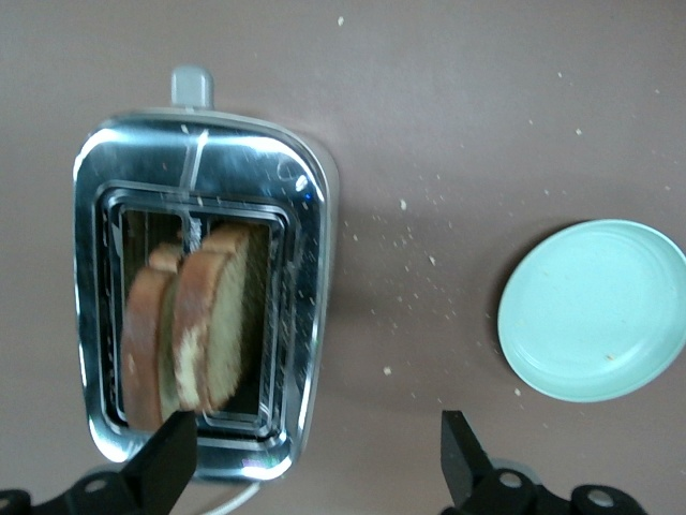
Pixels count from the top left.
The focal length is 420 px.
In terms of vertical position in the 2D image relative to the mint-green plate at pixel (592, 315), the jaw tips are further down.
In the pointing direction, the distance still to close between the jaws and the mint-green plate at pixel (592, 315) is 28 cm.
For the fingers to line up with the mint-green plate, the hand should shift 27 cm to the right.
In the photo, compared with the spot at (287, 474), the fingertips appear higher.
